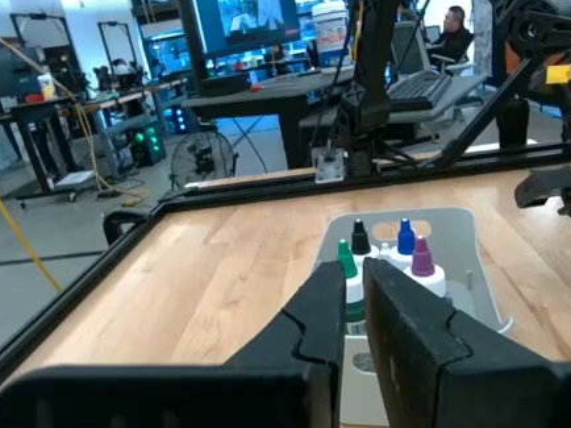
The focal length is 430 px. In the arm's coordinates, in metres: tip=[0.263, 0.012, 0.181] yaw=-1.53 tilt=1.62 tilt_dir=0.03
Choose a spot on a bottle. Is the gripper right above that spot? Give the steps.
Bottle: at (401, 252)
Going straight down, the gripper lands: below the picture
Error right in the picture ≈ 0.044 m
Error up in the picture ≈ 0.190 m
Picture right, in the arm's axes = (cos(yaw), sin(yaw)) = (cos(-1.53), sin(-1.53)) = (0.041, -0.999)
Picture up, in the arm's axes = (-sin(yaw), cos(yaw)) = (0.999, 0.041)
Move = error right × picture right + error up × picture up = 0.044 × (0.041, -0.999) + 0.190 × (0.999, 0.041) = (0.192, -0.036) m
New position = tip + move = (0.263, 0.012) + (0.192, -0.036) = (0.455, -0.024) m
Distance to move = √(0.192² + (-0.036)²) = 0.195 m
Lined up (within 0.02 m)? 0.195 ≥ 0.02, so no
